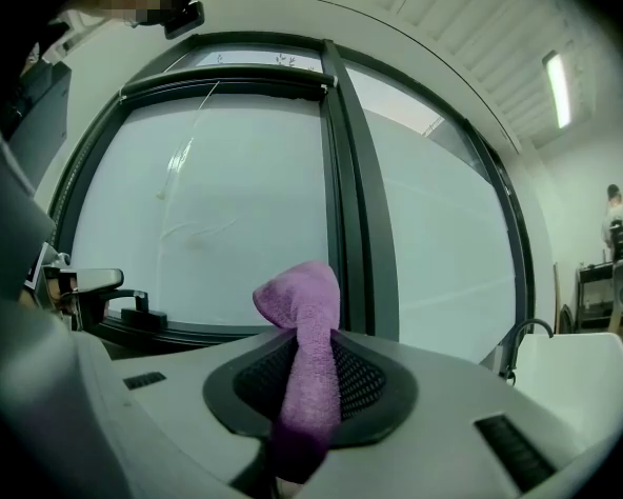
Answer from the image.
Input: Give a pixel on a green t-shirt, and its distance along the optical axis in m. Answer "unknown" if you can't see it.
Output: unknown
Input: Would you say the cloth seen at (304, 351) sits under 0.05 meters away from the camera? Yes or no? Answer "unknown" if you can't see it.
Output: no
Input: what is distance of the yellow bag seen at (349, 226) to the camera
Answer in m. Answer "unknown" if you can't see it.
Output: unknown
